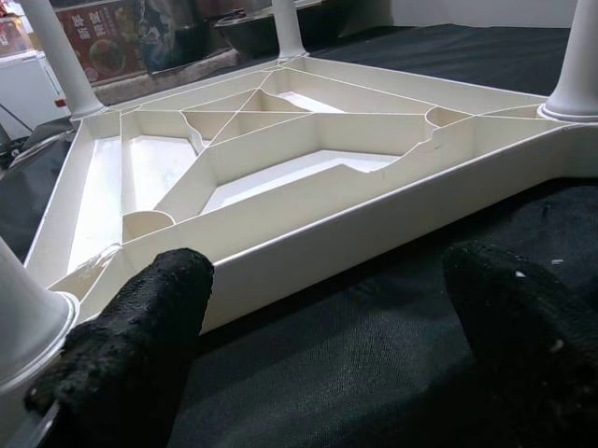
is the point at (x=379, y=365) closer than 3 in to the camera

no

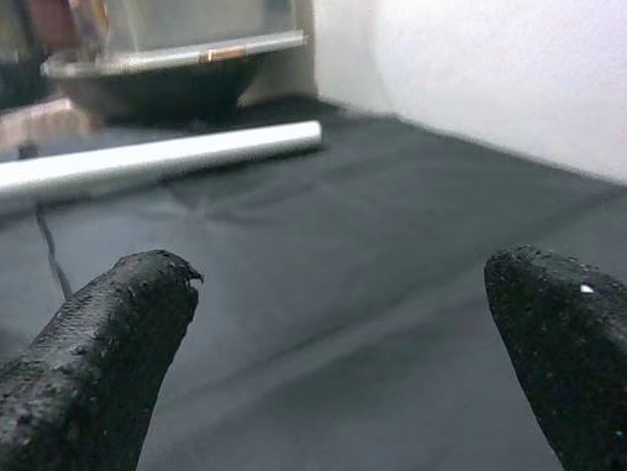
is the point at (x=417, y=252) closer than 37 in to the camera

yes

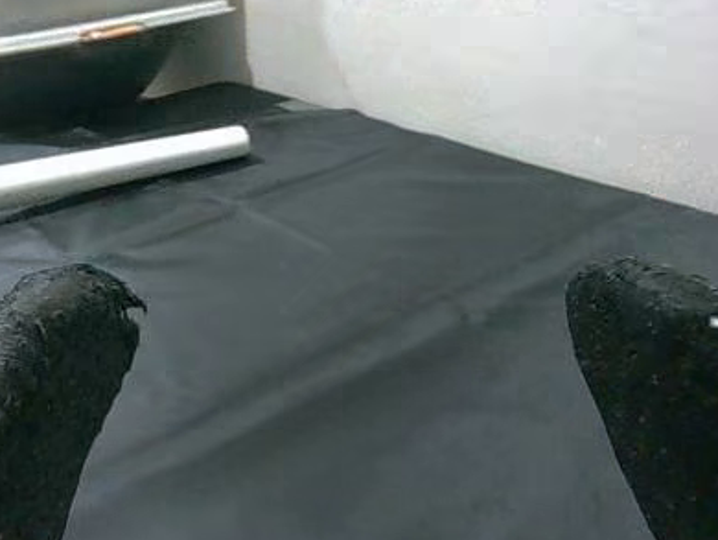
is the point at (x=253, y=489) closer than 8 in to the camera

no

